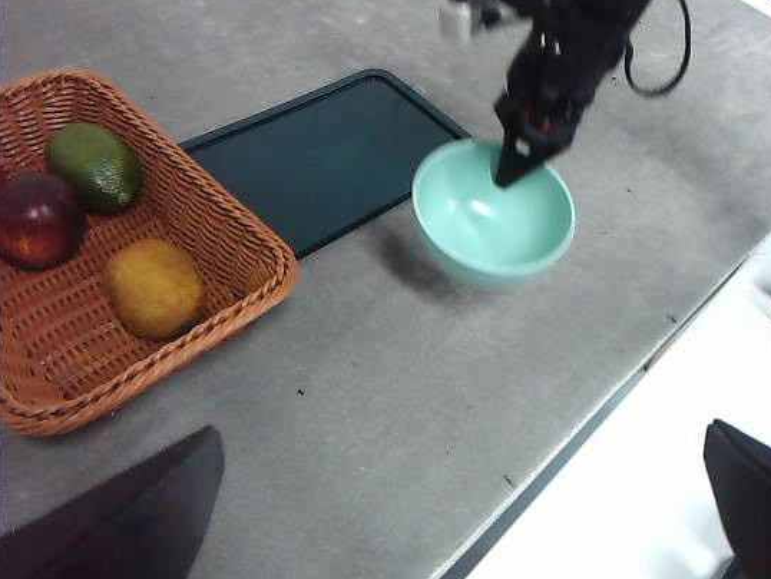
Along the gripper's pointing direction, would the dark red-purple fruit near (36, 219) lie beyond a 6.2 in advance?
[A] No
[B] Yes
B
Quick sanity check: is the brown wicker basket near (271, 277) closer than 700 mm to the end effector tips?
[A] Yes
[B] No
A
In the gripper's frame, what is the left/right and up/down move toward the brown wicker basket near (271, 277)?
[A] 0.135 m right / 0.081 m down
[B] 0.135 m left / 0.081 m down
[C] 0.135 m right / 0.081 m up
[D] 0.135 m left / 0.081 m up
B
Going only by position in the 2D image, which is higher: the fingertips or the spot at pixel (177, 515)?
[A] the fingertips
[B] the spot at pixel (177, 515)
A
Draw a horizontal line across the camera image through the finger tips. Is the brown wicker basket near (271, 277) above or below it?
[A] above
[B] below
A
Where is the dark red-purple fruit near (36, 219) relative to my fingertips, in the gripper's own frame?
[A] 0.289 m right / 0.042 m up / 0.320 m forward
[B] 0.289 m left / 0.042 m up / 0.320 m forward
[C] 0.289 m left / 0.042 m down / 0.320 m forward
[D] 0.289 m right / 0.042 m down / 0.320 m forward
C
